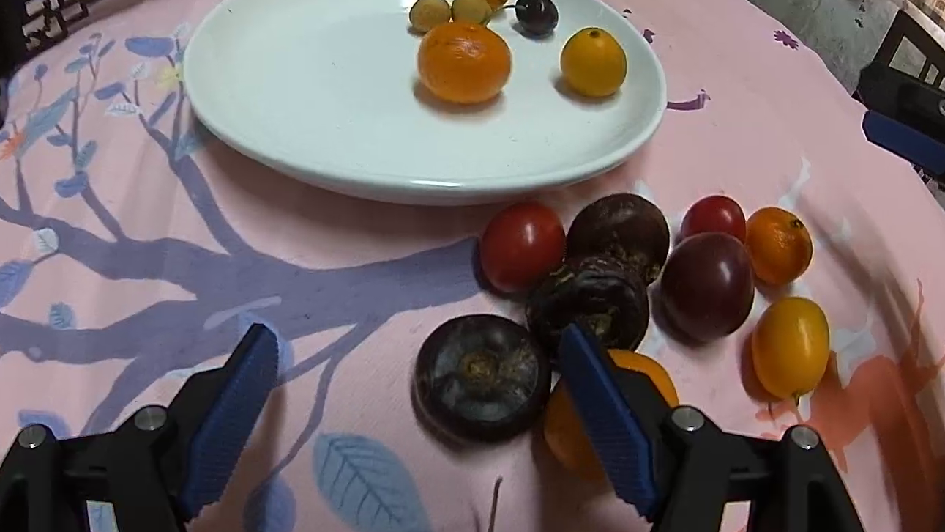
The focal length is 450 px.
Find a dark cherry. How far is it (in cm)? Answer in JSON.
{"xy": [535, 11], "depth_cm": 25.8}
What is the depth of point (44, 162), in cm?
19.9
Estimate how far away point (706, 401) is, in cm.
12.9
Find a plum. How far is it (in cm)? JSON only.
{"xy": [706, 285], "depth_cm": 12.9}
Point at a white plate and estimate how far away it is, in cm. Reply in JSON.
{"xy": [299, 96], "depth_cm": 22.1}
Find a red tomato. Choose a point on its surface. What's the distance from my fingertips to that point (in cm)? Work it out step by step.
Where the fingertips would meet: pixel (415, 326), depth ≈ 13.1 cm
Red tomato: pixel (523, 247), depth ≈ 14.5 cm
Ahead = object depth - fingertip depth = 14.5 - 13.1 = 1.4 cm
Right of the fingertips ≈ 3.5 cm
Down from the fingertips ≈ -2.2 cm
Distance = √(ahead² + right² + down²) = √(1.4² + 3.5² + (-2.2)²) = 4.4 cm
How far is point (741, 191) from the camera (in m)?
0.199
